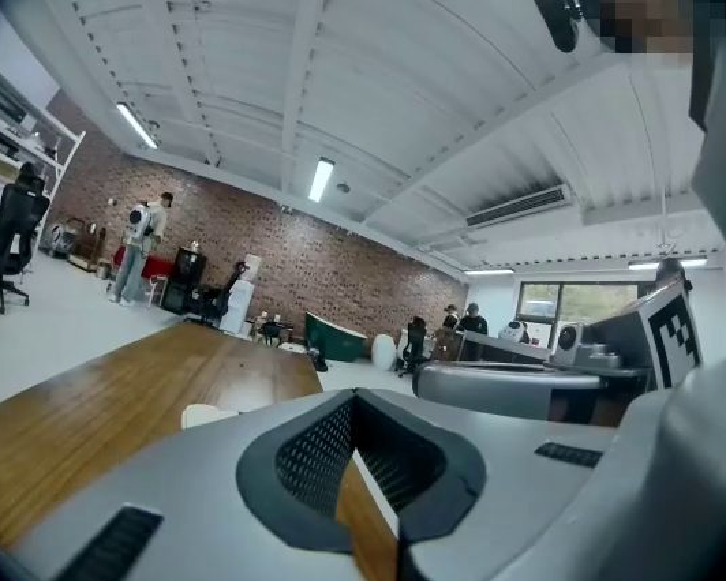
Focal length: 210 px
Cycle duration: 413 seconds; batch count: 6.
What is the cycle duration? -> The cycle duration is 413 seconds.
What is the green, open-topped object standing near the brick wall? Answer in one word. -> Bathtub
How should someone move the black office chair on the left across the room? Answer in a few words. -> Roll it on its casters
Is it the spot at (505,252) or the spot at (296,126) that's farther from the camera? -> The spot at (505,252), I'd say.
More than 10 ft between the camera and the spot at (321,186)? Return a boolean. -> false
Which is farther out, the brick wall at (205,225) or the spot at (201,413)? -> The brick wall, by depth.
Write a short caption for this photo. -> Gripper's view of a busy workshop
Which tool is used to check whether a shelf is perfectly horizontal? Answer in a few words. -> A spirit level
